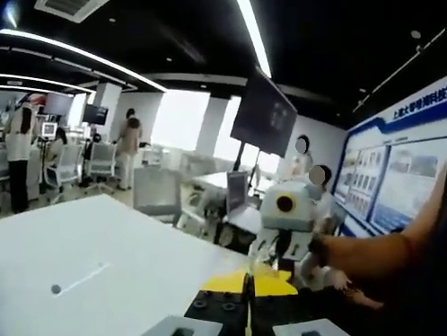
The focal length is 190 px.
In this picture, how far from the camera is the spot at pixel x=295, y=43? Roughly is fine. 7 feet
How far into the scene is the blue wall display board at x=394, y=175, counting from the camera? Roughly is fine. 5 feet
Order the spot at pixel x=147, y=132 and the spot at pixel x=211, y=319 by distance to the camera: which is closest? the spot at pixel x=211, y=319
